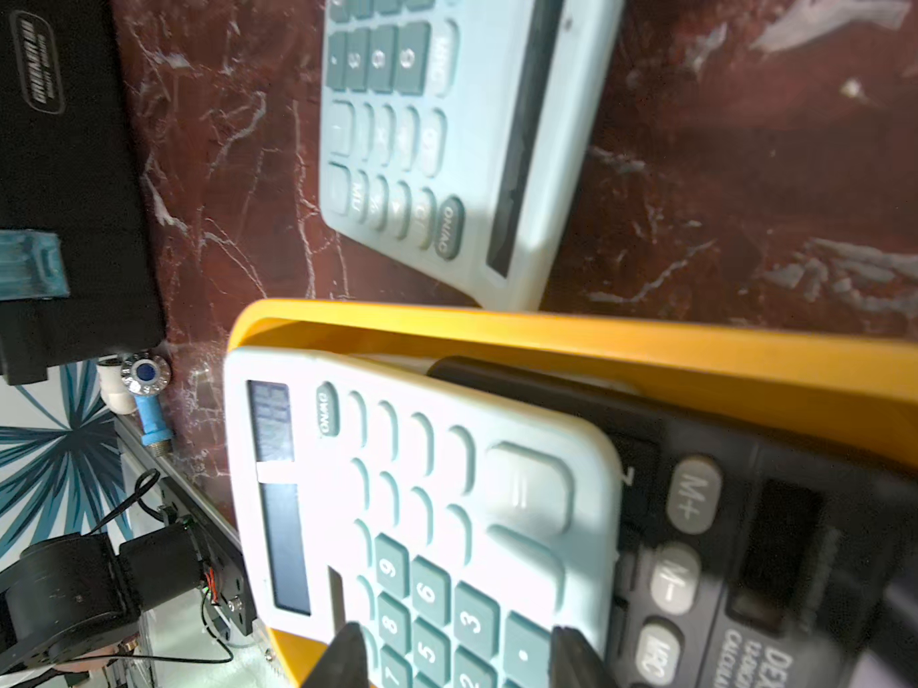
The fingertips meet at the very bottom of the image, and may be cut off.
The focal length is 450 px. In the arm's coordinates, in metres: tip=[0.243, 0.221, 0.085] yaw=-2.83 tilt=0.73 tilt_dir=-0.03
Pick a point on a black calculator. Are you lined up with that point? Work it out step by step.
Black calculator: pixel (747, 666)
Going straight down, the gripper lands at: (520, 591)
Offset right in the picture ≈ 0.047 m
Offset up in the picture ≈ -0.007 m
Picture right, in the arm's axes = (cos(yaw), sin(yaw)) = (cos(-2.83), sin(-2.83)) = (-0.952, -0.307)
Picture up, in the arm's axes = (-sin(yaw), cos(yaw)) = (0.307, -0.952)
Move = offset right × picture right + offset up × picture up = 0.047 × (-0.952, -0.307) + (-0.007) × (0.307, -0.952) = (-0.047, -0.008) m
Target = tip + move = (0.243, 0.221) + (-0.047, -0.008) = (0.196, 0.213) m
Distance to move = √((-0.047)² + (-0.008)²) = 0.048 m
Lined up (within 0.02 m)? 0.048 ≥ 0.02, so no
